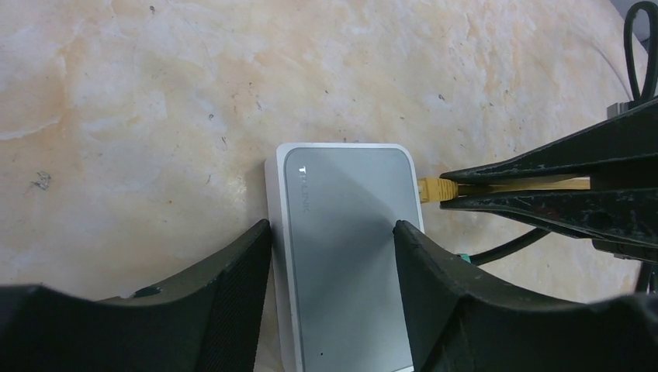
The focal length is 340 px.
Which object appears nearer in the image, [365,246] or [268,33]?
[365,246]

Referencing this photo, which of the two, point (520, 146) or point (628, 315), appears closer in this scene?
point (628, 315)

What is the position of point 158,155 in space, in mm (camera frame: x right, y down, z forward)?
(-73, -13, 139)

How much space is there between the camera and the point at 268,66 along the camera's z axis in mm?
173

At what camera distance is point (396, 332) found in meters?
0.146

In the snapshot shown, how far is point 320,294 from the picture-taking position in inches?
5.22

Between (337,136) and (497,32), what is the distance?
208 mm

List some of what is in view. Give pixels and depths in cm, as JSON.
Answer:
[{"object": "grey TP-Link switch", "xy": [342, 182], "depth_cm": 14.6}]

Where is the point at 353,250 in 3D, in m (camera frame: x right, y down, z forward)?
(0.008, 0.028, 0.143)

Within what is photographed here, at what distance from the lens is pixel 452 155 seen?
0.751 ft

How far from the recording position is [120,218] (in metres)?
0.128

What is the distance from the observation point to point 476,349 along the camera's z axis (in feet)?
0.208

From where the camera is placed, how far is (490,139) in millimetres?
254

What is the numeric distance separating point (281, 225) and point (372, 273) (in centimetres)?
4.5

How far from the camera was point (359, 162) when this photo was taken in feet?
0.498

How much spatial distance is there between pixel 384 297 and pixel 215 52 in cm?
13.9

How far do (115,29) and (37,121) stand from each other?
5.0cm

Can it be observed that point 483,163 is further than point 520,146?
No
